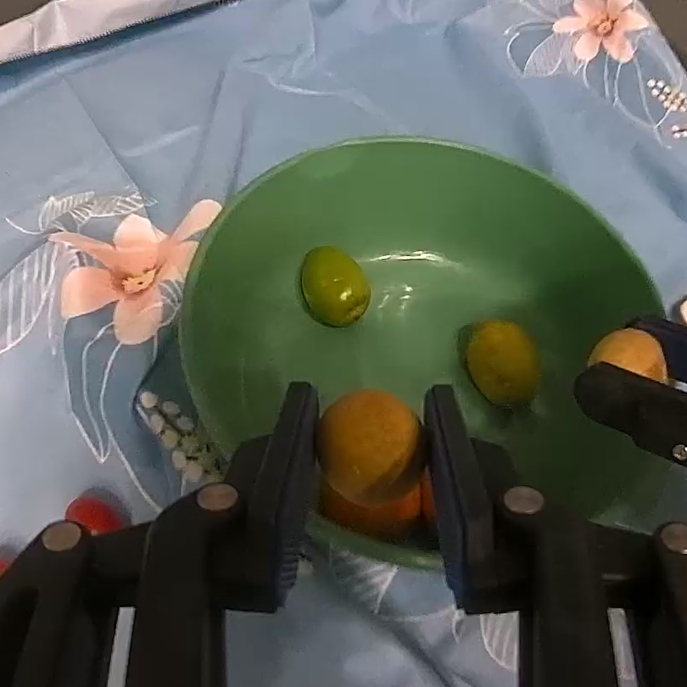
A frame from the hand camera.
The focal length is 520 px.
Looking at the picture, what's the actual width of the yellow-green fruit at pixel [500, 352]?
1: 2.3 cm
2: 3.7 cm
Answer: 2: 3.7 cm
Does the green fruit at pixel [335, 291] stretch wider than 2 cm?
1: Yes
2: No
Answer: 1: Yes
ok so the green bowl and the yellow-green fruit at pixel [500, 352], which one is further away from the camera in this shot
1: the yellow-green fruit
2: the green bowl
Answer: 2: the green bowl
